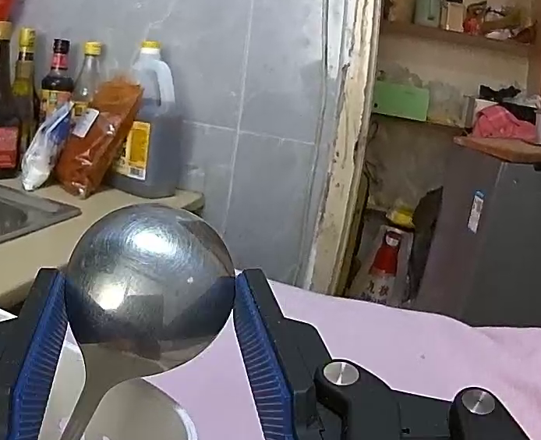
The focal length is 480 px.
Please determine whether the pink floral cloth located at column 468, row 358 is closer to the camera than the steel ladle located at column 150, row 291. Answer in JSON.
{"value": false}
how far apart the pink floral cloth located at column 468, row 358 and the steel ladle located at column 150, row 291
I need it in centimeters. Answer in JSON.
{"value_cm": 36.9}
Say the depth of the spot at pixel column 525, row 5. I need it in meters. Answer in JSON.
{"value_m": 1.758}
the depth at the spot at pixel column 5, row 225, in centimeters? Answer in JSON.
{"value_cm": 62.4}
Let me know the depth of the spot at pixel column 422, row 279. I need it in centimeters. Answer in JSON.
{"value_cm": 160.2}
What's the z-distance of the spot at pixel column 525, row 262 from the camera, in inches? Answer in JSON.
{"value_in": 42.5}
